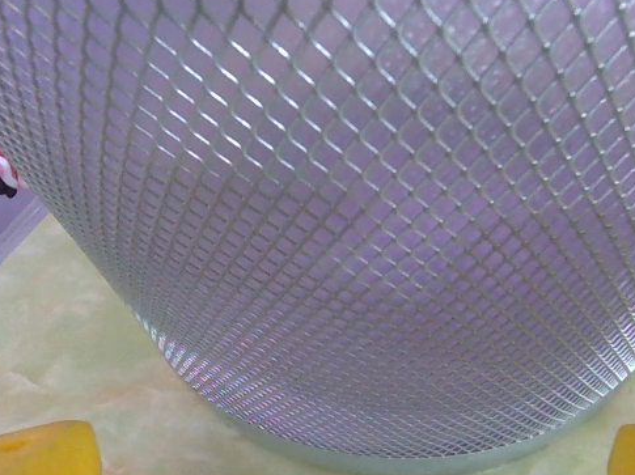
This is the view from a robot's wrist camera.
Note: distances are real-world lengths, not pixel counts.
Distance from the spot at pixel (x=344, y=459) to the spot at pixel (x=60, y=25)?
0.130 m

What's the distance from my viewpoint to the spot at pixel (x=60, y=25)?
0.076 m

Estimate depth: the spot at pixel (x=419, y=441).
0.131 m

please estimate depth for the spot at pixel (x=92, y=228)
0.103 m

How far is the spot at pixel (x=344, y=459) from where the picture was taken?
0.151 m

